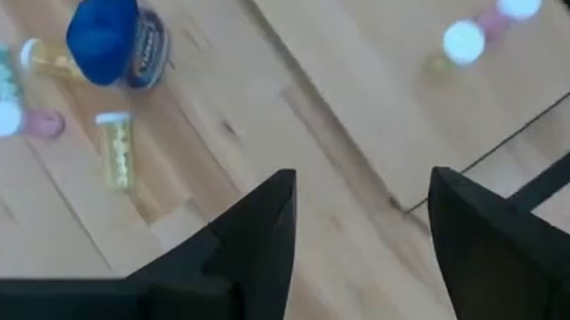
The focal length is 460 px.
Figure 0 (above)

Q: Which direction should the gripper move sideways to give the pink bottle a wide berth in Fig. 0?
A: right
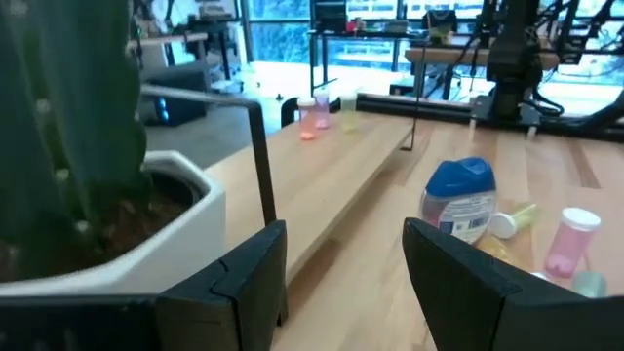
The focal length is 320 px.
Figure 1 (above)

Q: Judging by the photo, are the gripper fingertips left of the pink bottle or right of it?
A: left
